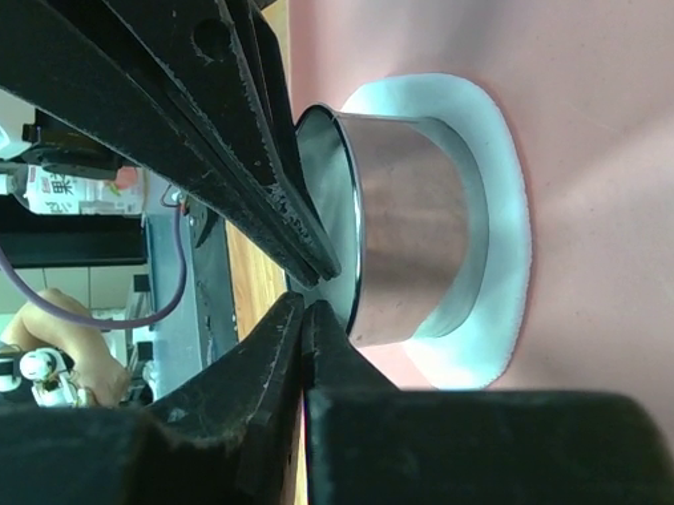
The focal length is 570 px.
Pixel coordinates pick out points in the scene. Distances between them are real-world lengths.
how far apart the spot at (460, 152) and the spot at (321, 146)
3.9 centimetres
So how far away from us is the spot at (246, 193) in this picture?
14.0 centimetres
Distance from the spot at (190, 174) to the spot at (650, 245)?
9.7 centimetres
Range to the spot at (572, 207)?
12.4 centimetres
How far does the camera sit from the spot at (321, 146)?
16.0 centimetres
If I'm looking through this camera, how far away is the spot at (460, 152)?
15.1 centimetres
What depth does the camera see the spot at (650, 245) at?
10.8 centimetres
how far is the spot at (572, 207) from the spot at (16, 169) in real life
95.9 centimetres
